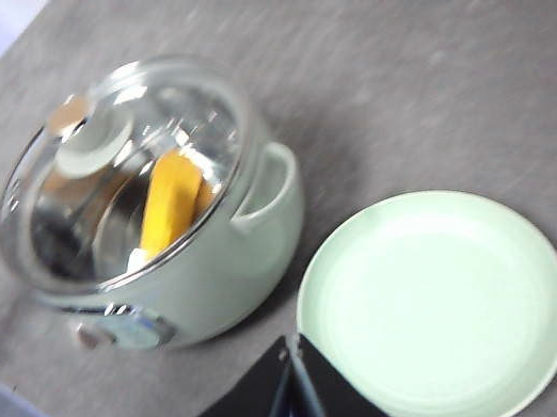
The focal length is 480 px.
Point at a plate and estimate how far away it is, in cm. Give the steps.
Pixel: (436, 299)
Opposite edges: (353, 215), (534, 396)
Span in pixels = sqrt((534 - 353)^2 + (396 - 215)^2) = 256 px
Actual span: about 20.0 cm
Distance = focal length * actual span / span in pixels = 480 * 20.0 / 256 = 37.5 cm
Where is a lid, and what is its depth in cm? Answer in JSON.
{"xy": [128, 165], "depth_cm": 49.4}
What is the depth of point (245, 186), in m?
0.357
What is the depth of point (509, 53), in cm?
48.7
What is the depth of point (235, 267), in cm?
37.7
